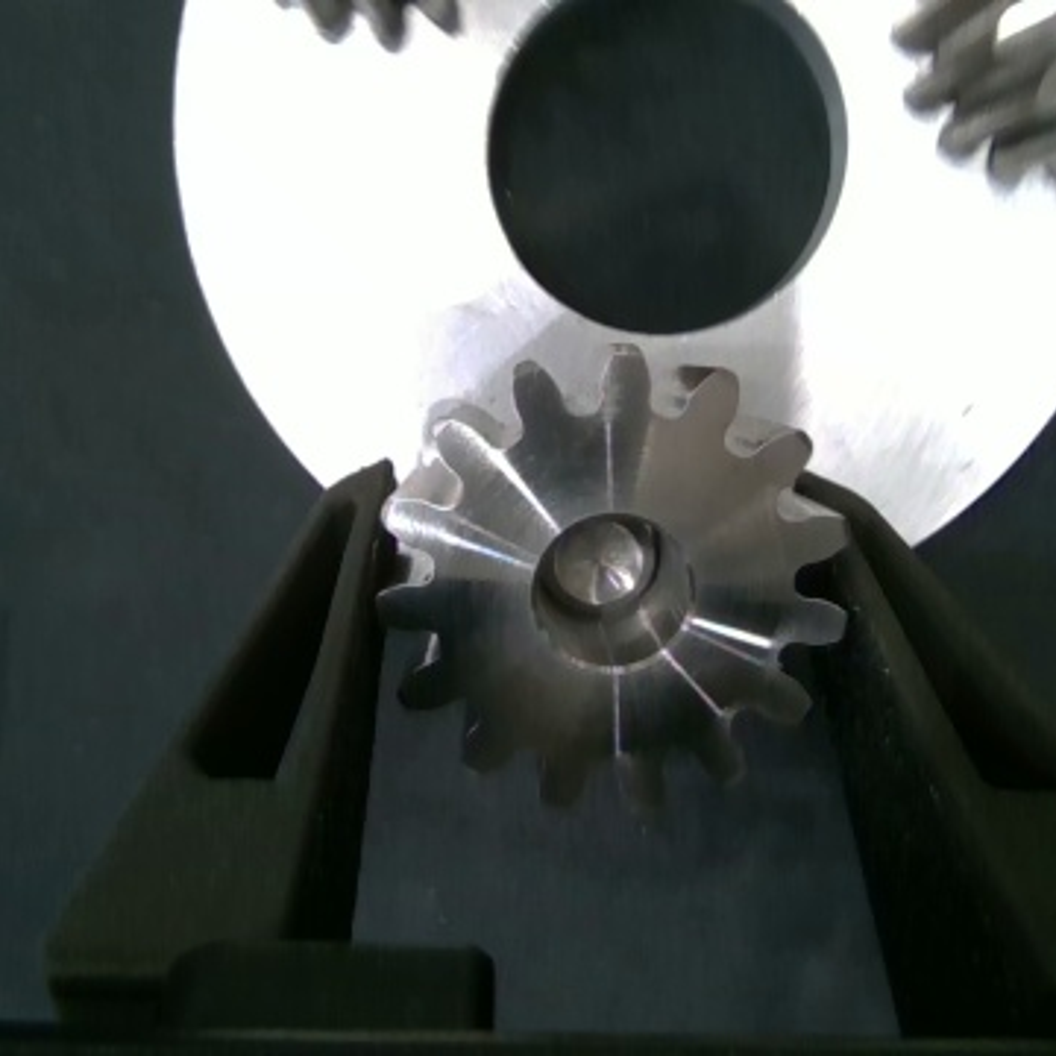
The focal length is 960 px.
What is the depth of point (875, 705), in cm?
9.3
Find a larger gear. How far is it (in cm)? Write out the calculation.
Pixel: (608, 529)
Endpoints: (611, 359), (611, 761)
Span in the image = 761 − 359 = 402 px
Physical span ≈ 4.1 cm
Depth = focal length × physical span / span in the image = 960 × 4.1 / 402 = 9.8 cm
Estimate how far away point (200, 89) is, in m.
0.134
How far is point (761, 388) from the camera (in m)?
0.140
